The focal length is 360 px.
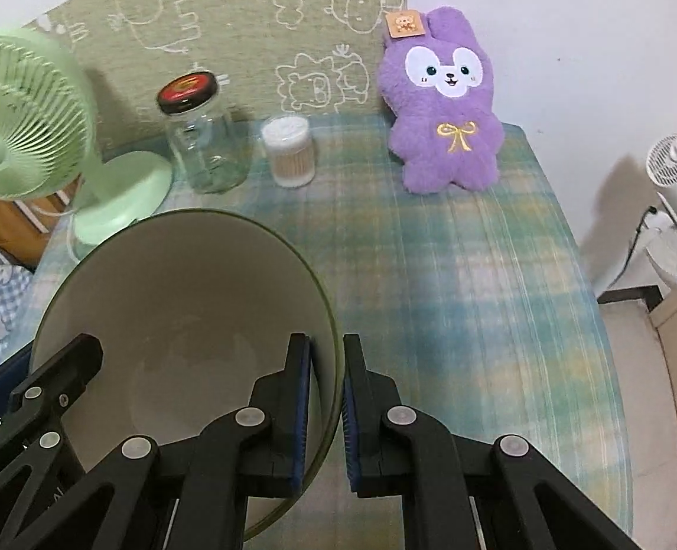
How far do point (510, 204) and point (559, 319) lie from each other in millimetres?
148

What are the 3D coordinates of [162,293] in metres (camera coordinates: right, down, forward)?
(-0.078, 0.009, 0.148)

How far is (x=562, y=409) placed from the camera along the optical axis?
26.2 cm

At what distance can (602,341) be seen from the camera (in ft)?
0.947

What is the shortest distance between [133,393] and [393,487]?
129 millimetres

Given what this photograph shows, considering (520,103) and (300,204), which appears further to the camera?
(520,103)

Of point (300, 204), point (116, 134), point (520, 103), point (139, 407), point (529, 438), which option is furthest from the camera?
point (116, 134)

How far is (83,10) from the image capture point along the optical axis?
29.5 centimetres

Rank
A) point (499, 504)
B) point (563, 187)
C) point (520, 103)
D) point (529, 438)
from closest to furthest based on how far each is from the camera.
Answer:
point (499, 504) → point (529, 438) → point (520, 103) → point (563, 187)

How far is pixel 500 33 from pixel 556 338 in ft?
1.226

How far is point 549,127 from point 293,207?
1.410ft

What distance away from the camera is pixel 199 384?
0.151 meters

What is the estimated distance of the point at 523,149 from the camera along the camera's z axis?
17.16 inches

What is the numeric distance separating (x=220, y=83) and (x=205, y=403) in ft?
1.437

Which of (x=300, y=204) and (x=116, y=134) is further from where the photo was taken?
(x=116, y=134)

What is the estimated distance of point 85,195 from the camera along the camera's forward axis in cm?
42.5

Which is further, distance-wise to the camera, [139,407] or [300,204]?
[300,204]

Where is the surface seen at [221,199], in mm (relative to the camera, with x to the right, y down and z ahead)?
(-143, -91, 423)

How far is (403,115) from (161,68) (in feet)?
1.095

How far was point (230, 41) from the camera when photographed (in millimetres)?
378

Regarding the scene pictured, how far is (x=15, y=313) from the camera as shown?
61.9cm

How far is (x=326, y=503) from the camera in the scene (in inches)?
9.62

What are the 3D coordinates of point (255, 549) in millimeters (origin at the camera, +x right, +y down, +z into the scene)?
(-62, 220, 224)
